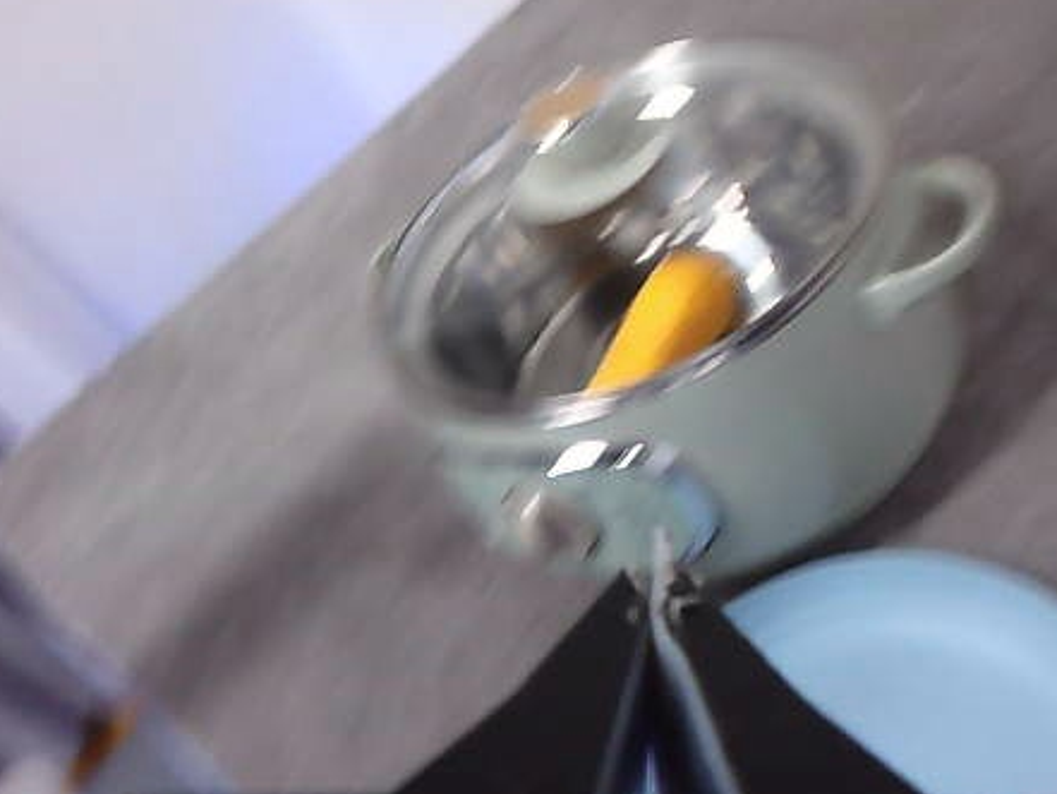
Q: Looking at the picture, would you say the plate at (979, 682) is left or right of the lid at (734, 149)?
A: Right
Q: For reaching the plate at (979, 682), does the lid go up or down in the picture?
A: Down
